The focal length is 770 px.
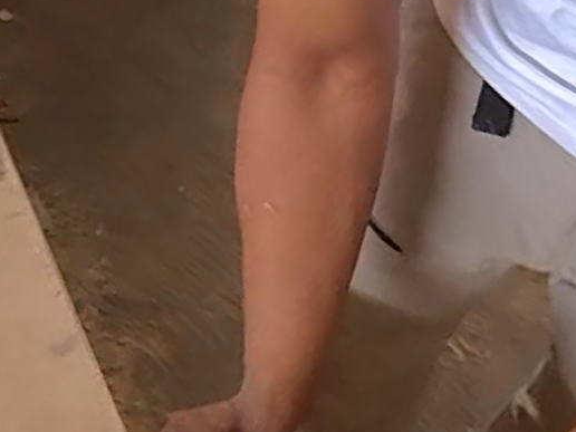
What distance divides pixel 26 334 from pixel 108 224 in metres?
0.998

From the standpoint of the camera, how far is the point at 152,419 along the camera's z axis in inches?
50.05

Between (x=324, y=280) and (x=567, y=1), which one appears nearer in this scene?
(x=567, y=1)

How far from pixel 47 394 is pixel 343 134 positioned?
263mm

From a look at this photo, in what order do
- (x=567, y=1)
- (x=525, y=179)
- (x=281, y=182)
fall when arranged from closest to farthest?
1. (x=567, y=1)
2. (x=281, y=182)
3. (x=525, y=179)

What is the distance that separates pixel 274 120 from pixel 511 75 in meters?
0.149

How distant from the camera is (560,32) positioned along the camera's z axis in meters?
0.442

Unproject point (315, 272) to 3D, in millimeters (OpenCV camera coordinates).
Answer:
(17, 37, 500)

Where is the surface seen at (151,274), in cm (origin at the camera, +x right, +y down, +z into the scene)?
(-26.1, 11.1, 144.5)

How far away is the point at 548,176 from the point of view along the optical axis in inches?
21.95

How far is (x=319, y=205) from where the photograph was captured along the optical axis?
1.576 feet

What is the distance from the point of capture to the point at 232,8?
6.005ft

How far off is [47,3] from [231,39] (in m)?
0.513

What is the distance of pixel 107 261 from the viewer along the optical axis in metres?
1.455

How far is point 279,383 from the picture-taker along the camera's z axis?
52.7cm

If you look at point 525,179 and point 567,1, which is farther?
point 525,179

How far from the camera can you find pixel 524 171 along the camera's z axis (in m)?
0.571

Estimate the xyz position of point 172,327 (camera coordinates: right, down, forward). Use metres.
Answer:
(-0.209, 0.201, 1.368)

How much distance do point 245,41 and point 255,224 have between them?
140.1 cm

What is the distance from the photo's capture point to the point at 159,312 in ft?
4.564

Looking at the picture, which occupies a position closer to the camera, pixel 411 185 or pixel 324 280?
pixel 324 280

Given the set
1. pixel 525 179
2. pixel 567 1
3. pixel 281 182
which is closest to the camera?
pixel 567 1

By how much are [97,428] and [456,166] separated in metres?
0.329
